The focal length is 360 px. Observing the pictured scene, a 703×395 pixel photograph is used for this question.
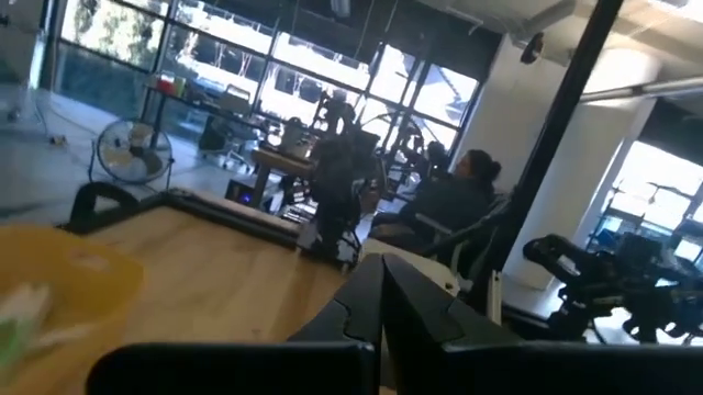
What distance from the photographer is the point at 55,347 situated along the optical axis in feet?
1.067

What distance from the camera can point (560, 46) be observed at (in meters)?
4.434

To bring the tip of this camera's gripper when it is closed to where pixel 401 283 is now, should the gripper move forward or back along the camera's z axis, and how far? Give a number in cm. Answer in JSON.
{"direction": "back", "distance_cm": 2.7}

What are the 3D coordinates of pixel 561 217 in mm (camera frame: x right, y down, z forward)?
(2633, 213, 4473)

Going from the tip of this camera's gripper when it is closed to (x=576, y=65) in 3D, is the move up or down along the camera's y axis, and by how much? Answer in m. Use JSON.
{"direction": "up", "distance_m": 0.294}

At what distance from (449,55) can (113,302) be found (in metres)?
5.070

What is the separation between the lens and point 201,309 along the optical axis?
1.551 ft

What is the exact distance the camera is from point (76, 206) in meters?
0.633

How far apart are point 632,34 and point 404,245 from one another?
3372 mm

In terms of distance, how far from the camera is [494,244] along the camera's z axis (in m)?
0.781

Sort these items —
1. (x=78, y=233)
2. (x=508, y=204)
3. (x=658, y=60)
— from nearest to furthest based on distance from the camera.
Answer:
(x=78, y=233), (x=508, y=204), (x=658, y=60)

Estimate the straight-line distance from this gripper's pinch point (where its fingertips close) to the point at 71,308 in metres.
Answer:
0.423

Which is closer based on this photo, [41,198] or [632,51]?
[41,198]

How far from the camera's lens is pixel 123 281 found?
379 millimetres

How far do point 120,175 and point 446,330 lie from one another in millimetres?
3644

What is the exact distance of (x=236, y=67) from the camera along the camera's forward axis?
14.447ft

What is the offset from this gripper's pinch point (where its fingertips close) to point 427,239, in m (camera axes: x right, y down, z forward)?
(0.493, 0.245, 2.312)

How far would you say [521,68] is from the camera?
4624 millimetres

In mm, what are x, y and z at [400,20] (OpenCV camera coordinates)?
(614, -2385, 4667)

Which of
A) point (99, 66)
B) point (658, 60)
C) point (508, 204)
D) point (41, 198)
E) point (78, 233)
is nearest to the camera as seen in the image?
point (78, 233)

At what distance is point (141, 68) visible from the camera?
4311 mm

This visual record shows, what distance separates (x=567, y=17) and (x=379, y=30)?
2164 mm

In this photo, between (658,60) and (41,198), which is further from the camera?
(658,60)

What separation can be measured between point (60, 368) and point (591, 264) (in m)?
0.922

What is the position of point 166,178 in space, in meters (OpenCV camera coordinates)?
(-1.761, -0.214, 3.328)

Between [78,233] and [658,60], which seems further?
[658,60]

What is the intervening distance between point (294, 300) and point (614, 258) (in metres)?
0.689
